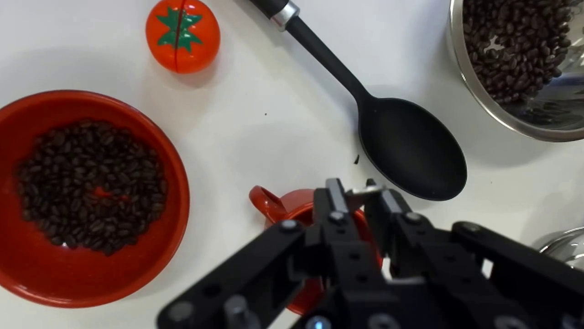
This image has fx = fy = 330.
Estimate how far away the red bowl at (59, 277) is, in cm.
24.9
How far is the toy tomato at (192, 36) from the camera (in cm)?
25.0
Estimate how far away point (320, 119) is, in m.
0.318
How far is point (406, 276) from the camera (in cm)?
11.7
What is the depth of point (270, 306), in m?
0.103
